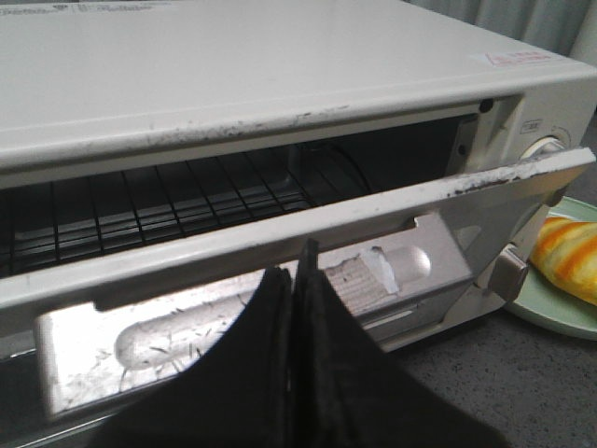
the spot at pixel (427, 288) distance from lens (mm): 191
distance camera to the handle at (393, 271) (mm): 190
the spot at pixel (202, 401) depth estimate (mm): 62
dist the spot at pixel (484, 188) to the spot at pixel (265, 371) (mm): 168
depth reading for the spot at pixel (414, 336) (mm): 304
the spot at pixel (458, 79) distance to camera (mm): 224
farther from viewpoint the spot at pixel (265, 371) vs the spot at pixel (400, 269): spot at pixel (400, 269)
